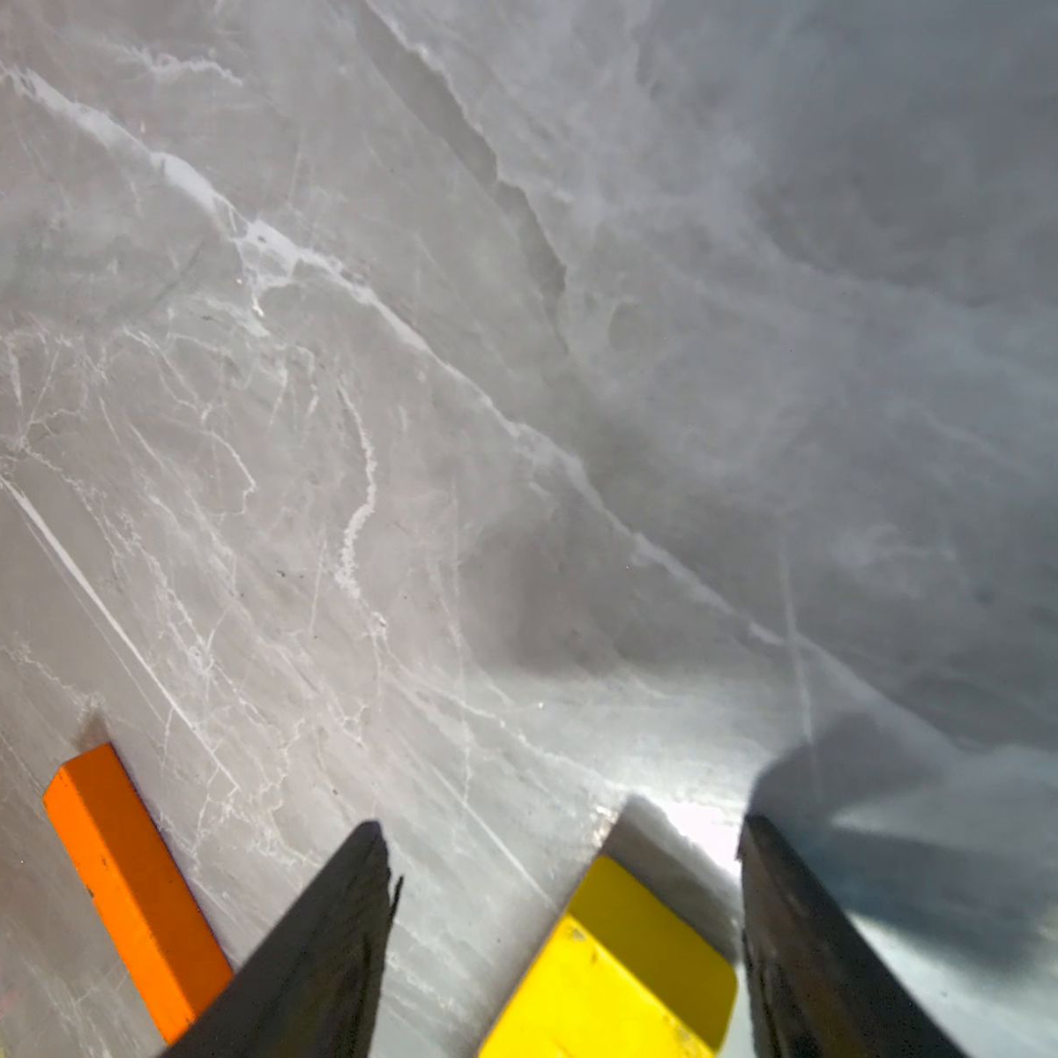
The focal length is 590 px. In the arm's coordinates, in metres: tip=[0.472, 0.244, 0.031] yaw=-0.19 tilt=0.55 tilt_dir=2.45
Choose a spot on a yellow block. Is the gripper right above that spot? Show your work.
Yellow block: at (627, 989)
Spot straight below the gripper: (609, 797)
Error right in the picture ≈ 0.011 m
Error up in the picture ≈ -0.019 m
Picture right, in the arm's axes = (cos(yaw), sin(yaw)) = (cos(-0.19), sin(-0.19)) = (0.982, -0.189)
Picture up, in the arm's axes = (-sin(yaw), cos(yaw)) = (0.189, 0.982)
Move = error right × picture right + error up × picture up = 0.011 × (0.982, -0.189) + (-0.019) × (0.189, 0.982) = (0.007, -0.021) m
New position = tip + move = (0.472, 0.244) + (0.007, -0.021) = (0.479, 0.223) m
Length of the move = √(0.007² + (-0.021)²) = 0.022 m
Lined up (within 0.02 m)? 0.022 ≥ 0.02, so no
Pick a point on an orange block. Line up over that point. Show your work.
Orange block: at (152, 916)
Spot straight below the gripper: (609, 797)
Error right in the picture ≈ -0.147 m
Error up in the picture ≈ -0.083 m
Picture right, in the arm's axes = (cos(yaw), sin(yaw)) = (cos(-0.19), sin(-0.19)) = (0.982, -0.189)
Picture up, in the arm's axes = (-sin(yaw), cos(yaw)) = (0.189, 0.982)
Move = error right × picture right + error up × picture up = -0.147 × (0.982, -0.189) + (-0.083) × (0.189, 0.982) = (-0.160, -0.054) m
New position = tip + move = (0.472, 0.244) + (-0.160, -0.054) = (0.312, 0.190) m
Length of the move = √((-0.160)² + (-0.054)²) = 0.169 m
Lined up to begin with (within 0.02 m)? 0.169 ≥ 0.02, so no
